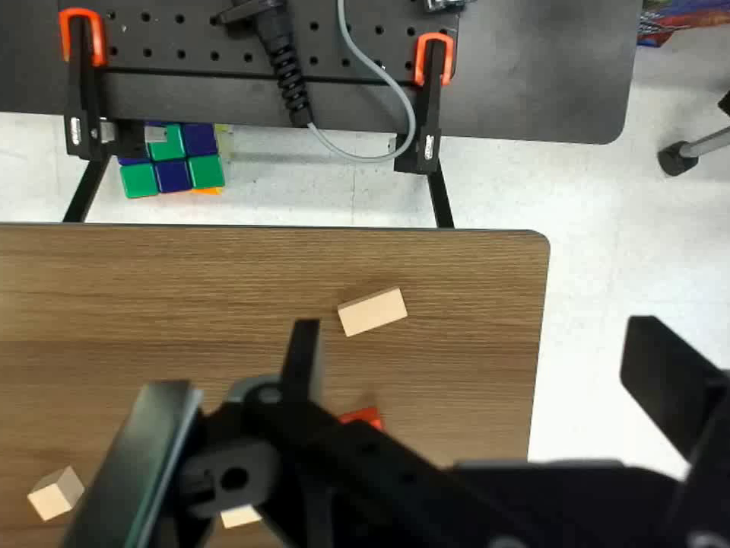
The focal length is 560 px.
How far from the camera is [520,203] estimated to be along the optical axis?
129.1 centimetres

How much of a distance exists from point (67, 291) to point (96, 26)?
22.5 centimetres

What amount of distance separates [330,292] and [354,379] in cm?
9.2

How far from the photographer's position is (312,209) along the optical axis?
1298 mm

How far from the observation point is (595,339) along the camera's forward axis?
1387 mm

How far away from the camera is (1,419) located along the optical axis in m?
0.533

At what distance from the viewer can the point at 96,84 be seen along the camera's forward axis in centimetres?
46.5

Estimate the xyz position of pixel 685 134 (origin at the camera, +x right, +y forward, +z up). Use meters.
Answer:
(0.738, 1.264, 0.321)

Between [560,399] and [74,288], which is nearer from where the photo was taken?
[74,288]

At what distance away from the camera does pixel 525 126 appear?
0.484m

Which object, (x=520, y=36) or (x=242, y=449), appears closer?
(x=242, y=449)

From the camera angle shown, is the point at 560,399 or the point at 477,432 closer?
the point at 477,432

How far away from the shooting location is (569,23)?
46.4 centimetres

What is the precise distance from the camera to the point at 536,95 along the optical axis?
478 millimetres

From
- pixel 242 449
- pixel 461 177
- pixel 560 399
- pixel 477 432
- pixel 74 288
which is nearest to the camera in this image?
pixel 242 449

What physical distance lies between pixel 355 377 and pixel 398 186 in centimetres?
81.6

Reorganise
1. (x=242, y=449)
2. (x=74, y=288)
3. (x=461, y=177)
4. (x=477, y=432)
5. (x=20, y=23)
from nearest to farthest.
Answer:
(x=242, y=449) < (x=20, y=23) < (x=74, y=288) < (x=477, y=432) < (x=461, y=177)

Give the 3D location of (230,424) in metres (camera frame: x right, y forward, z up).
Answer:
(-0.028, 0.115, -0.031)

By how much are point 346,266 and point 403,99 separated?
0.156 metres

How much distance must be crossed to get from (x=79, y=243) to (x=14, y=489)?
0.855ft

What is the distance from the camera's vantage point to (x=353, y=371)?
54.3 cm

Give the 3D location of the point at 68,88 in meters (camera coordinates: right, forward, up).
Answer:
(-0.223, 0.429, 0.140)

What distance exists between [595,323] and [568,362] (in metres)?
0.120
